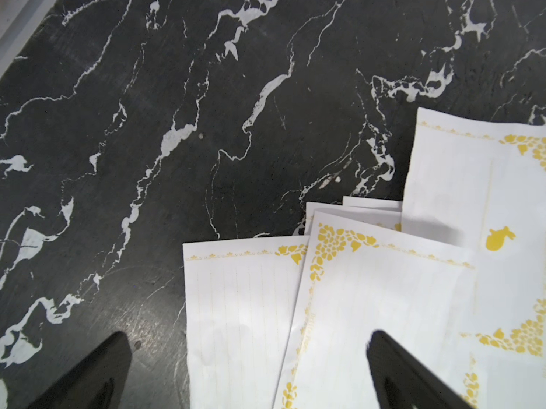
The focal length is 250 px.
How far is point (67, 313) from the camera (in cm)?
15.5
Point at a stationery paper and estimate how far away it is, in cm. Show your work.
Position in the image: (241, 275)
Edge pixels: (186, 336), (288, 333)
Apparent size = √((288 − 186)² + (336 − 333)²) = 102 px
Real size ≈ 6.6 cm
Depth = focal length × real size / apparent size = 250 × 6.6 / 102 = 16.2 cm
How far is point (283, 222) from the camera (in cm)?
16.8
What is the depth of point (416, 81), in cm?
17.8
